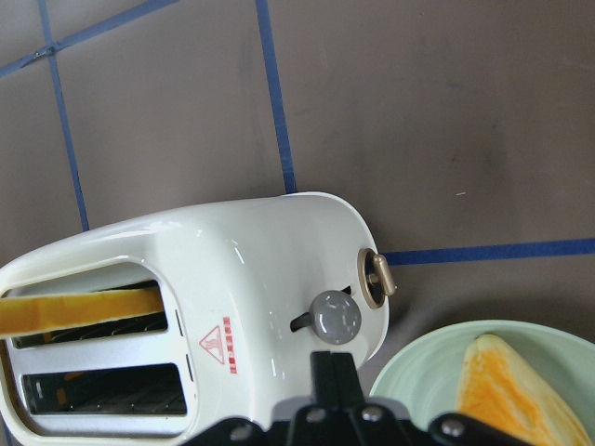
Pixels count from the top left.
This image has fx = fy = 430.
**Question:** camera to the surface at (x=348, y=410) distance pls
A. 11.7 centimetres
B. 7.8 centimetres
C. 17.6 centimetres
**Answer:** A

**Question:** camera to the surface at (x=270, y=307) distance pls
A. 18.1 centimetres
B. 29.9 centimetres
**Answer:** A

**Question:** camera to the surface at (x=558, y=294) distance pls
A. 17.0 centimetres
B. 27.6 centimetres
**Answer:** B

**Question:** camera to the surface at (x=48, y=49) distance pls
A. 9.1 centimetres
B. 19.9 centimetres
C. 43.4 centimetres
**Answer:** C

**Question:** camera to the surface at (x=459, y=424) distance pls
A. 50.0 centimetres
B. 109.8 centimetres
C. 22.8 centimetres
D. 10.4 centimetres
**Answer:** D

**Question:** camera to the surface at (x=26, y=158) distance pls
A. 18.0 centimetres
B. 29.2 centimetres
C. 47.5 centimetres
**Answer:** C

